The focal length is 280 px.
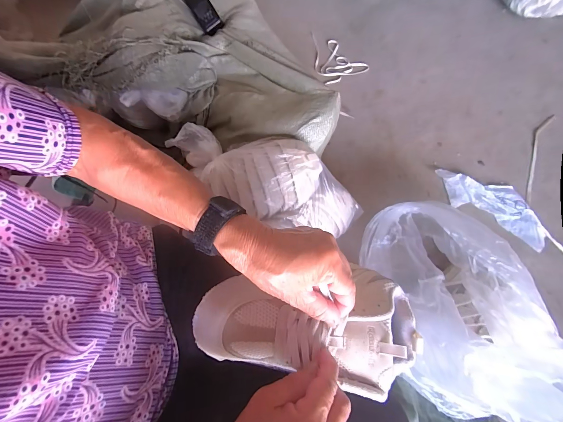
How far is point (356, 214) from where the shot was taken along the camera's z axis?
707mm

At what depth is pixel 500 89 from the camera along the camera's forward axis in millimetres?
897

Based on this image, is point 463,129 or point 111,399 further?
point 463,129

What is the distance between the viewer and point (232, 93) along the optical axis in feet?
2.341

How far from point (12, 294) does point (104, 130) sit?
142 mm

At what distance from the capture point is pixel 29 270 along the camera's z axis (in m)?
0.200

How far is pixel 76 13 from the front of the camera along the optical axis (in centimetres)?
71.2

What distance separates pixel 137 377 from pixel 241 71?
28.15 inches

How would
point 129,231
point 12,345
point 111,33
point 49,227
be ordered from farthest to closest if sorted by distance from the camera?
point 111,33 > point 129,231 > point 49,227 > point 12,345

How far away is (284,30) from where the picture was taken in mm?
961

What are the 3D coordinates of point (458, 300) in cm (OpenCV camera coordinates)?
(37.2, 18.9, 57.8)

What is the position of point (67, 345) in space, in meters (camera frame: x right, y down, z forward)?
(-0.150, 0.094, 0.193)

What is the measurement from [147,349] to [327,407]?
176 millimetres

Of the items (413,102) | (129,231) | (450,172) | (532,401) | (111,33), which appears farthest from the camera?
(413,102)

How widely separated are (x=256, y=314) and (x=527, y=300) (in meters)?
0.553

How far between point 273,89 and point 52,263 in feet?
2.046

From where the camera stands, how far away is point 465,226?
1.941ft

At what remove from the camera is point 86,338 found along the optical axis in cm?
20.6

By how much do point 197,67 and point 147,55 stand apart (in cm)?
13.8

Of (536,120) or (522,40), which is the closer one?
(536,120)

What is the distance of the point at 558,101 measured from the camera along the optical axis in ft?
2.866

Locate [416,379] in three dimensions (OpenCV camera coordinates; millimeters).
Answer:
(271, 337, 552)
